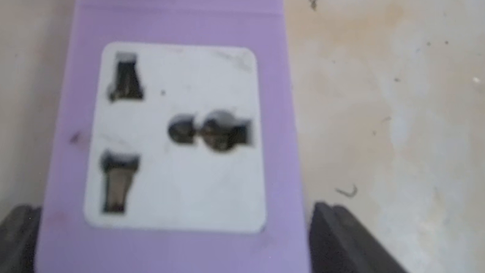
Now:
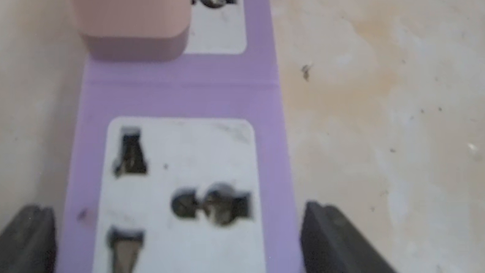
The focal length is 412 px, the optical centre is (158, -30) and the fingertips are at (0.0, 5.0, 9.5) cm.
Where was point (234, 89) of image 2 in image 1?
[236, 18]
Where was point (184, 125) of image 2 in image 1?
[183, 52]
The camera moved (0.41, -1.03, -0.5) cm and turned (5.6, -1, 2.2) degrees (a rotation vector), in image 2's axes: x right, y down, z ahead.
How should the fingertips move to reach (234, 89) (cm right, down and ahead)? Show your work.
Match in image 1: (236, 18)
Lens distortion: small, but non-square pixels can throw off triangulation
Estimated depth ~ 9.0 cm
Right of the camera = (x - centre x) * depth / focal length = (234 - 158) * 9.0 / 412 = 1.7 cm
Down from the camera = (y - centre y) * depth / focal length = (89 - (-30)) * 9.0 / 412 = 2.6 cm
From the fingertips = (right, down, depth) - fingertips = (1.7, 2.6, 9.0) - (0.0, 5.0, 9.5) = (1.7, -2.4, -0.5) cm
Is that point where the fingertips would close? no
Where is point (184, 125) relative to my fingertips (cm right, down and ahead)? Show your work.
Match in image 1: (183, 52)
Lens distortion: small, but non-square pixels can throw off triangulation
Estimated depth ~ 8.6 cm
Right of the camera ~ 0.6 cm
Down from the camera ~ 3.0 cm
From the fingertips = (right, down, depth) - fingertips = (0.6, 3.0, 8.6) - (0.0, 5.0, 9.5) = (0.6, -2.0, -0.9) cm
Is that point where the fingertips would close? no
